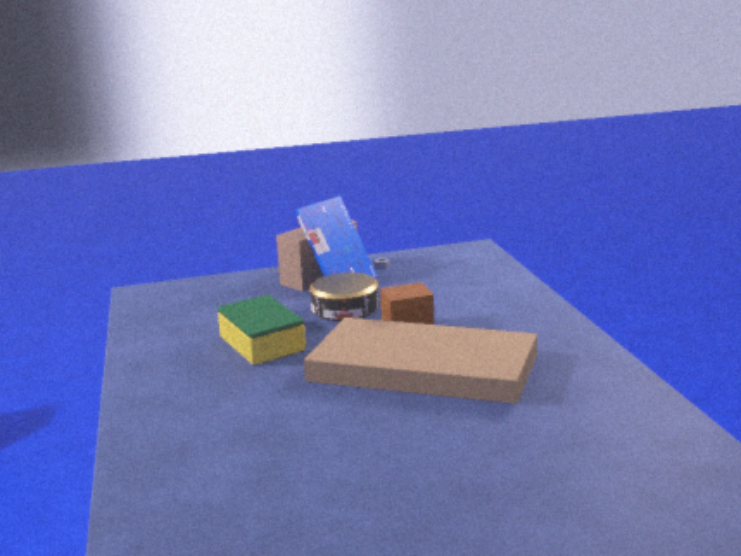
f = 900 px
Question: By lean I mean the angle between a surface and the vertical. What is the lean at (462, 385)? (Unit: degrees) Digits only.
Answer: 0

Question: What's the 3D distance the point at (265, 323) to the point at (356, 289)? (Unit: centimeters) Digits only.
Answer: 13.9

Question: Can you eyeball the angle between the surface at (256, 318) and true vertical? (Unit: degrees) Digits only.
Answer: 90

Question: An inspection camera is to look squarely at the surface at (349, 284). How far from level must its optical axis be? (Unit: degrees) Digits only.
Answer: 89

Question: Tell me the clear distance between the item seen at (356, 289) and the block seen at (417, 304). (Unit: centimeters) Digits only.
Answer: 3.2

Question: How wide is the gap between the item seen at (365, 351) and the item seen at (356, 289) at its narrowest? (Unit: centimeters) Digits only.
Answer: 4.5

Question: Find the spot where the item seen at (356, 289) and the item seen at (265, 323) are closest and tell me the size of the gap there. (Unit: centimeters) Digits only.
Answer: 5.0

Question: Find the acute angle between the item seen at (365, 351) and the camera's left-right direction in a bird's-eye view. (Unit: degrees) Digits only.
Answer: 20

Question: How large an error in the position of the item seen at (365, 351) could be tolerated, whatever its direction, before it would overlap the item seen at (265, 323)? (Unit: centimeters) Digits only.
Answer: 3.1

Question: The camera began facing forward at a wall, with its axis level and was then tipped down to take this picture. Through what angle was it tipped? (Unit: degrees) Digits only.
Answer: 20

